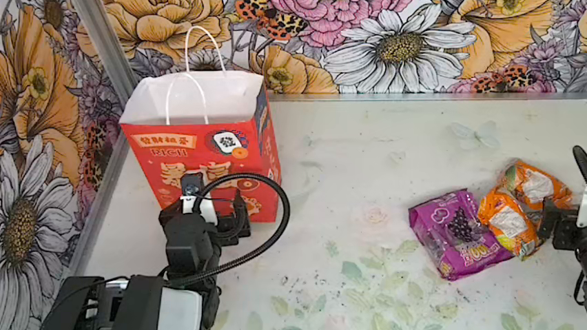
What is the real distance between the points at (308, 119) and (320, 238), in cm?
32.5
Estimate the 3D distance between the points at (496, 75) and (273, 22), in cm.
53.2
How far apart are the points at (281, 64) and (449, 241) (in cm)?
56.7
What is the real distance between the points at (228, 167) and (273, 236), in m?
0.204
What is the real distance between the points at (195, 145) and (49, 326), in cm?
40.2
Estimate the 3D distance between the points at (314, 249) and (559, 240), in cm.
43.9
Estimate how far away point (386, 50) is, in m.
1.179
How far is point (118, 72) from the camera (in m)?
1.191
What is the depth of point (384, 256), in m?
0.973
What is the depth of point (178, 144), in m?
0.846
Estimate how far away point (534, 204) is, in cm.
98.8
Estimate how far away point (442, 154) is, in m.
1.136
